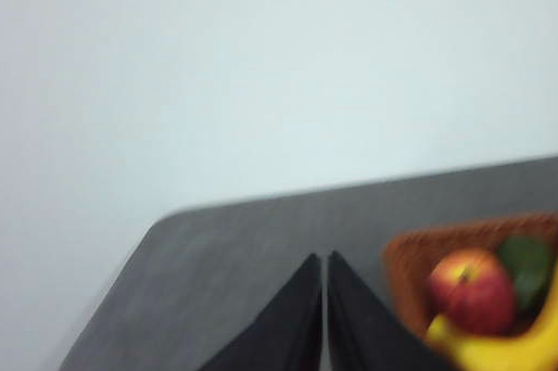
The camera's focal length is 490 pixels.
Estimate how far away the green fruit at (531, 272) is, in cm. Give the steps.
Actual span: about 6.2 cm
Opposite edges: (518, 235), (541, 299)
Span in pixels = sqrt((541 - 518)^2 + (299 - 235)^2) = 68 px
Depth = focal length * actual span / span in pixels = 490 * 6.2 / 68 = 44.7 cm
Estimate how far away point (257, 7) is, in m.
0.659
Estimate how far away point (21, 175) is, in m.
0.718
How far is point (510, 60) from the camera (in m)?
0.711
